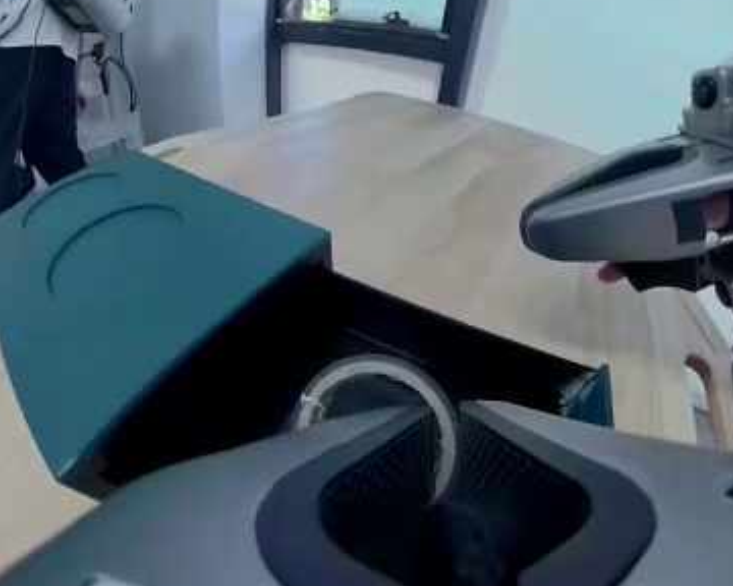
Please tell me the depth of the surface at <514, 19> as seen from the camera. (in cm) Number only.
70.6
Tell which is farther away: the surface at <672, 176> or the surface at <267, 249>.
surface at <267, 249>
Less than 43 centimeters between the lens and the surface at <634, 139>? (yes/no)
no
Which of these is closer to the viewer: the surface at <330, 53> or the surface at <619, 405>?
surface at <619, 405>
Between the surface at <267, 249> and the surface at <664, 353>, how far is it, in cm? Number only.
29.5
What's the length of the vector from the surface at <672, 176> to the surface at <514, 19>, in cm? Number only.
112.2
